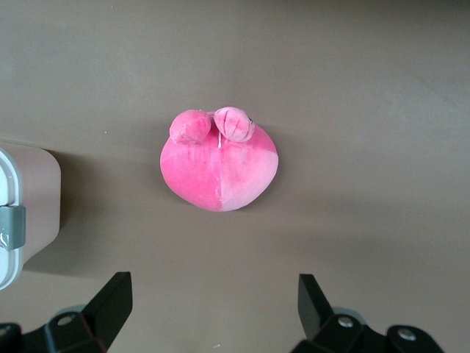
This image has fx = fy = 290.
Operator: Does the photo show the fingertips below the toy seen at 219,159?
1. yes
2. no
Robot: 1.
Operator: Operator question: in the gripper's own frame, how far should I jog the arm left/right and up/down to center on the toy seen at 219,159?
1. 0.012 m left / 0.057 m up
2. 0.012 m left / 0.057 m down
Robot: 1.
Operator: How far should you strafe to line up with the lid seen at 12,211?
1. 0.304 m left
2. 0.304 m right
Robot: 1.
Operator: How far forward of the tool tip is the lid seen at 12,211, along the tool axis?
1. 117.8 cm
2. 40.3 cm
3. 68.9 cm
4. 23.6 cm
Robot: 4.
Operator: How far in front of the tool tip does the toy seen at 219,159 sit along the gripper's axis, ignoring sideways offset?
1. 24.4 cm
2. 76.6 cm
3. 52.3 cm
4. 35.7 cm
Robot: 1.
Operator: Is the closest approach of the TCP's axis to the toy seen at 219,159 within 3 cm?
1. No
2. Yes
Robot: 1.
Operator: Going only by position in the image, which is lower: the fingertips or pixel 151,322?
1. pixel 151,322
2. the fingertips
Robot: 1.
